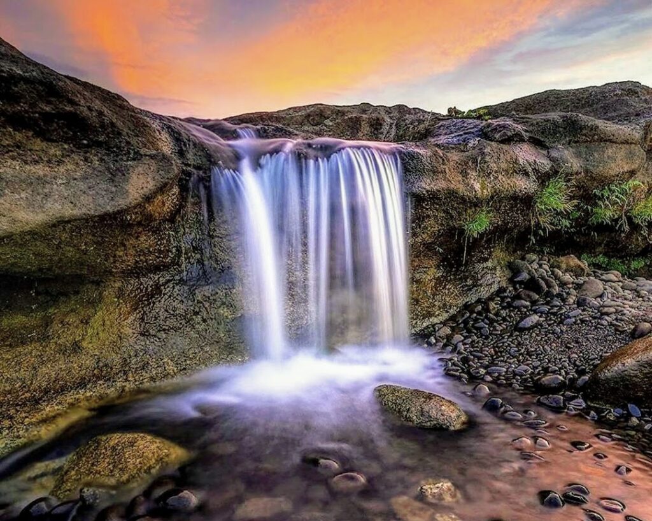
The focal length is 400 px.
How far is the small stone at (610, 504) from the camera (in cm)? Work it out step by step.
Opposite edges: (598, 501), (625, 508)
Actual size: about 18.2 cm
Size in pixels = sqrt((625 - 598)^2 + (508 - 501)^2) = 28 px
Distance from the camera = focal length * actual size / size in pixels = 400 * 18.2 / 28 = 260.0 cm
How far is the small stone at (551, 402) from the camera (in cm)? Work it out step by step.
Opposite edges: (537, 401), (565, 403)
Actual size: about 29.2 cm
Size in pixels = sqrt((565 - 537)^2 + (403 - 401)^2) = 28 px
Distance from the camera = focal length * actual size / size in pixels = 400 * 29.2 / 28 = 417.1 cm
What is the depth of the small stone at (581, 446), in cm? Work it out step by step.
Opposite edges: (570, 443), (592, 447)
Actual size: about 19.0 cm
Size in pixels = sqrt((592 - 570)^2 + (447 - 443)^2) = 22 px
Distance from the camera = focal length * actual size / size in pixels = 400 * 19.0 / 22 = 345.5 cm
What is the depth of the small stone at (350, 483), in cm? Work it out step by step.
Opposite edges: (330, 483), (366, 480)
Actual size: about 27.1 cm
Size in pixels = sqrt((366 - 330)^2 + (483 - 480)^2) = 36 px
Distance from the camera = focal length * actual size / size in pixels = 400 * 27.1 / 36 = 301.1 cm
